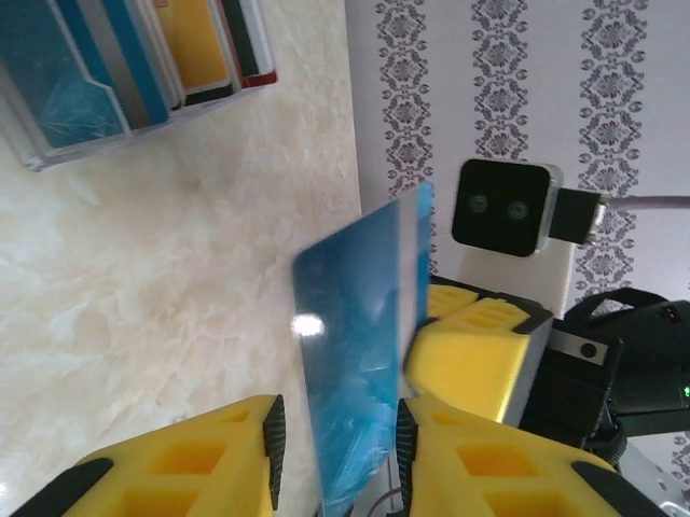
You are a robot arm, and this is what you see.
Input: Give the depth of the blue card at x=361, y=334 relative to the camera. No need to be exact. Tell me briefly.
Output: Depth: 4 inches.
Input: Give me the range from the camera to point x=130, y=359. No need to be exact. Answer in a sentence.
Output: That's 9 inches.
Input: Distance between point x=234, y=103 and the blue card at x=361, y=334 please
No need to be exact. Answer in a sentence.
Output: It's about 11 inches.
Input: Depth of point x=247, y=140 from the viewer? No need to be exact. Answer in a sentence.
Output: I'd estimate 14 inches.
